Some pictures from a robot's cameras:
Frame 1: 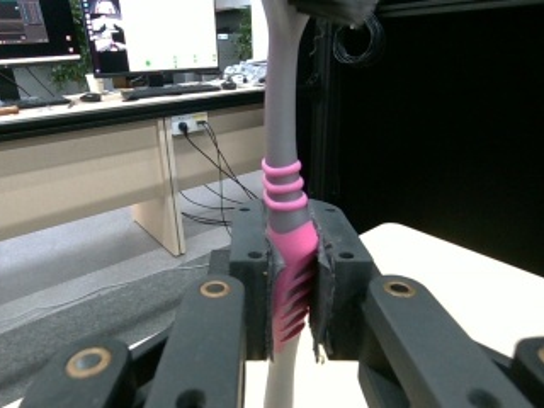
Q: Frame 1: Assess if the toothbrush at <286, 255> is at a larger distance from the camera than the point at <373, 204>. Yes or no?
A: No
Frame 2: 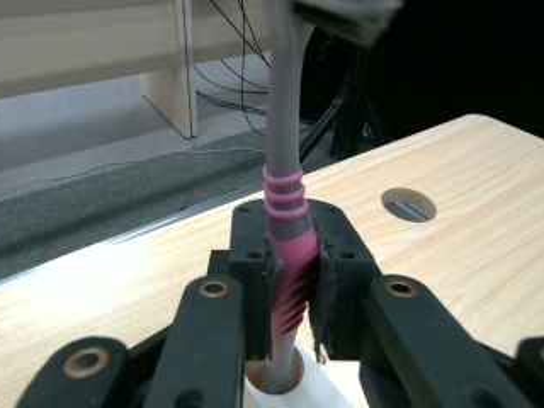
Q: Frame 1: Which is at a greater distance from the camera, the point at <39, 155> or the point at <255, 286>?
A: The point at <39, 155>
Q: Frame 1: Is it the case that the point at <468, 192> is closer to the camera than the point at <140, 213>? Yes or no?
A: Yes
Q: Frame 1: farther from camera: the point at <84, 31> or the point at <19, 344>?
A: The point at <84, 31>
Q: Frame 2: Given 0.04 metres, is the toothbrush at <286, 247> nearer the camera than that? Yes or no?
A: No
